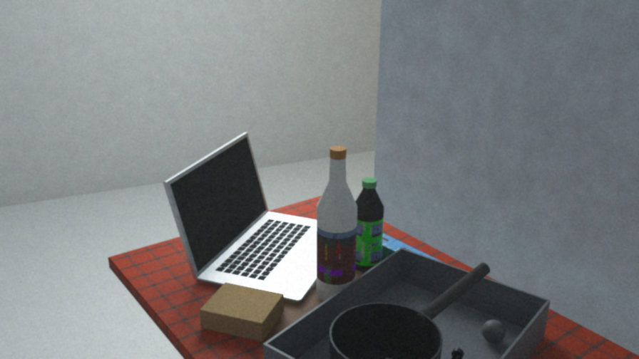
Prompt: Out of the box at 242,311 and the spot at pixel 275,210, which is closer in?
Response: the box at 242,311

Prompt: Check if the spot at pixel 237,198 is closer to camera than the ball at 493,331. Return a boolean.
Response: false

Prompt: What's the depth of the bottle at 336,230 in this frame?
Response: 1.10m

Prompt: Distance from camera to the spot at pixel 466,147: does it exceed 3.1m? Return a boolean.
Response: false

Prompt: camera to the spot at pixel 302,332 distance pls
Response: 1.00m

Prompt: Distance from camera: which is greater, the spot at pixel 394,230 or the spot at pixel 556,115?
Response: the spot at pixel 394,230

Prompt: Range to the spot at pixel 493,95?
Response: 1.35m

